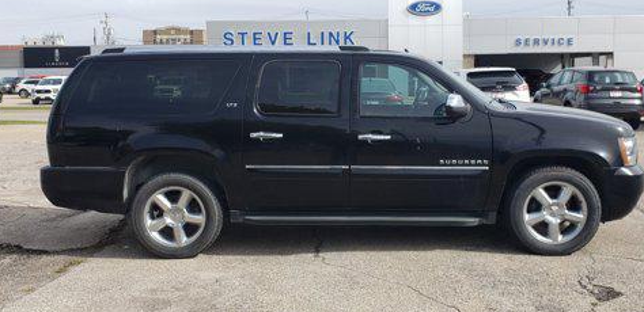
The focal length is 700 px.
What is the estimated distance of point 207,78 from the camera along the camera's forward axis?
596cm

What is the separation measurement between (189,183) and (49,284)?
1322mm

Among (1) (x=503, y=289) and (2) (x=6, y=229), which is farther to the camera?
(2) (x=6, y=229)

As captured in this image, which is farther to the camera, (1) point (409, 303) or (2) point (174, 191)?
(2) point (174, 191)

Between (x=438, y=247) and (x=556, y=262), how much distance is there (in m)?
1.00

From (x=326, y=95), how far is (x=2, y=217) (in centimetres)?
418

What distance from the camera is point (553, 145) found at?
569 centimetres

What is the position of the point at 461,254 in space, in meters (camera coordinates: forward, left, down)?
(5.86, -1.17, 0.83)

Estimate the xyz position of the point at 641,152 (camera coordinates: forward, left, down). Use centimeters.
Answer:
(1307, -604, -7)

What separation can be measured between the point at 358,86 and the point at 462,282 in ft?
6.04

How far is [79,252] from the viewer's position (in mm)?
6260

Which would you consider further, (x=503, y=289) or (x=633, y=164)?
(x=633, y=164)

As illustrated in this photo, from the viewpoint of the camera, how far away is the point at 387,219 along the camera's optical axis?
5.83m

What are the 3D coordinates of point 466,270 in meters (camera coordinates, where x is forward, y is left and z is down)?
(5.41, -1.13, 0.89)

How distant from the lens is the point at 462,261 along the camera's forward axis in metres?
5.66

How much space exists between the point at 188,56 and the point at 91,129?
1012mm

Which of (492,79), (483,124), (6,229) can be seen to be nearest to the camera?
(483,124)

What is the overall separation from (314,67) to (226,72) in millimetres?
747

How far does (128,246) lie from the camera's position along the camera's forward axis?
253 inches

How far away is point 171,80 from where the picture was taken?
19.6ft

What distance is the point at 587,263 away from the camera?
18.3ft

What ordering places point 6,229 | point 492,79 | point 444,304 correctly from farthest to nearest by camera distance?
point 492,79 > point 6,229 > point 444,304

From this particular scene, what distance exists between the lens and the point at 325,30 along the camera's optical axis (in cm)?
3730
